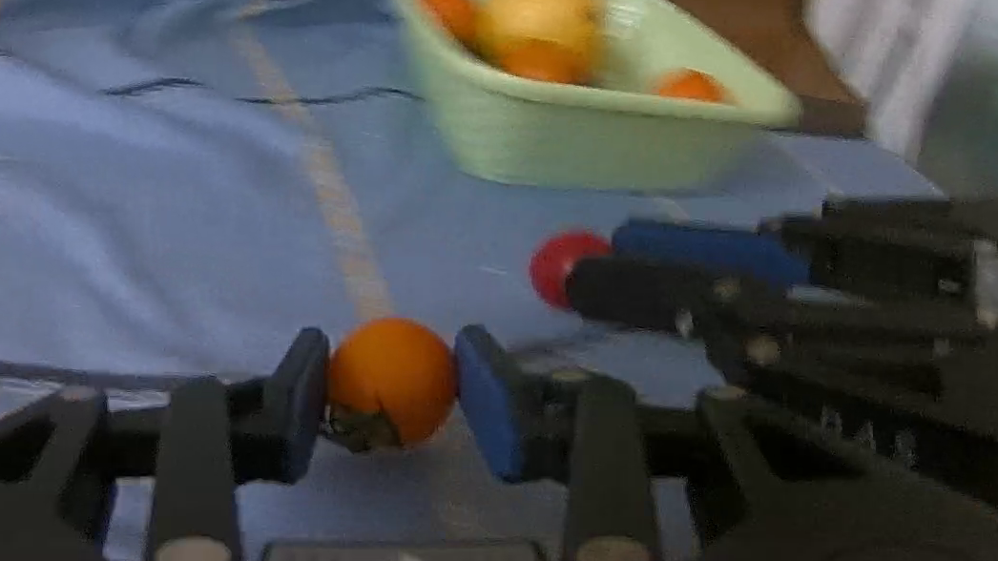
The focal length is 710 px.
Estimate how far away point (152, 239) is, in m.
0.211
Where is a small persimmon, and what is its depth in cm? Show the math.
Pixel: (390, 379)
Edges: (386, 317), (396, 445)
Size in pixels = √((396 − 386)² + (445 − 317)²) = 128 px
Real size ≈ 2.6 cm
Distance = focal length × real size / size in pixels = 710 × 2.6 / 128 = 14.4 cm
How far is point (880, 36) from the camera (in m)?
0.576
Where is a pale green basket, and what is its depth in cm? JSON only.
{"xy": [576, 135], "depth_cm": 27.1}
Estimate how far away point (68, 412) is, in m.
0.086
